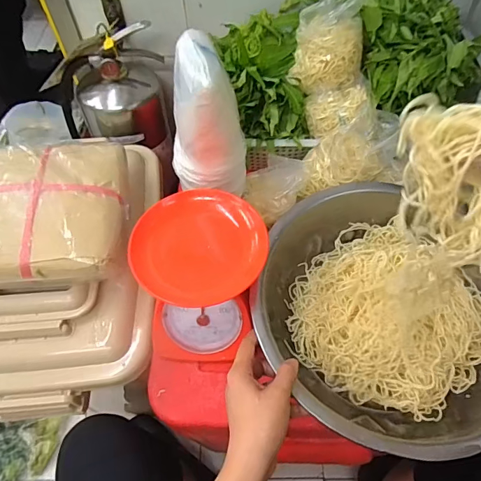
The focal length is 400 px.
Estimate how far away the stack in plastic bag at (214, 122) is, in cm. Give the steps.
Edges: (199, 29), (198, 188)
Actual size ~ 20.0 cm
Size in pixels = sqrt((199 - 198)**2 + (188 - 29)**2) = 159 px
Distance from the camera = focal length * actual size / size in pixels = 400 * 20.0 / 159 = 50.3 cm
